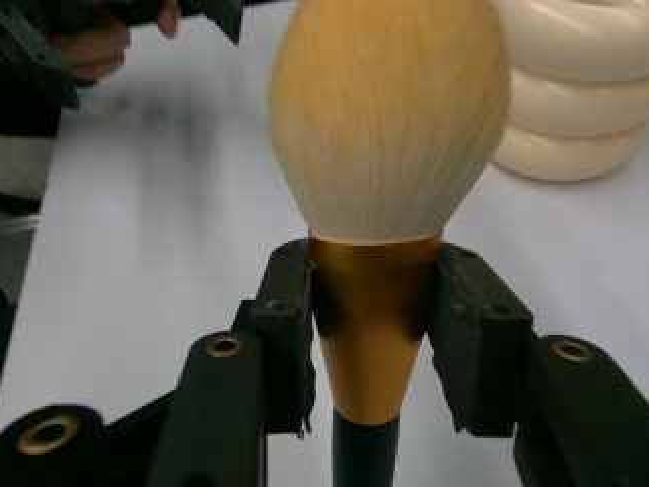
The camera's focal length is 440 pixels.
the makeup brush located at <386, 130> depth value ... 7.1 centimetres
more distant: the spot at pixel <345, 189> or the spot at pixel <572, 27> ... The spot at pixel <572, 27>
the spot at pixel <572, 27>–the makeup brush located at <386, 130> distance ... 17.5 centimetres
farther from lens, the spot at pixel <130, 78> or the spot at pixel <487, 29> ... The spot at pixel <130, 78>
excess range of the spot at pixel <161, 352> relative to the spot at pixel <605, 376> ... 16.2 centimetres
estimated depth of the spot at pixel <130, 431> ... 6.1 centimetres
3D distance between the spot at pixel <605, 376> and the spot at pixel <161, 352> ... 20.5 centimetres
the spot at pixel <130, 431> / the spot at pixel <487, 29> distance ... 8.1 centimetres
